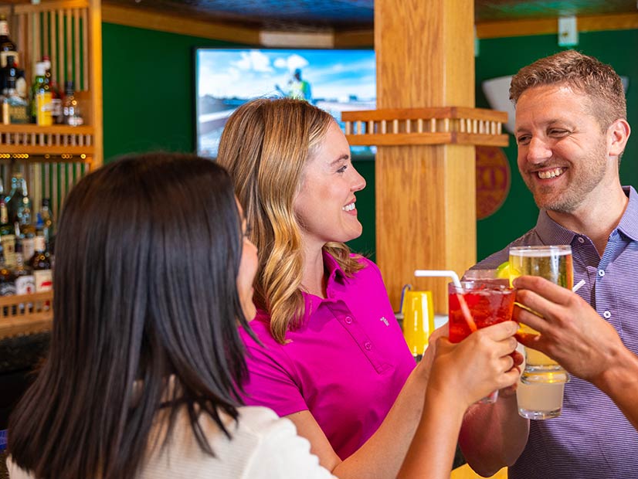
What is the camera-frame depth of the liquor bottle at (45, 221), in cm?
447.3
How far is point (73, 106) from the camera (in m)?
4.426
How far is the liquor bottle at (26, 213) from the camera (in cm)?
440.2
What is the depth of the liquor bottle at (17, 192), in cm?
444.5
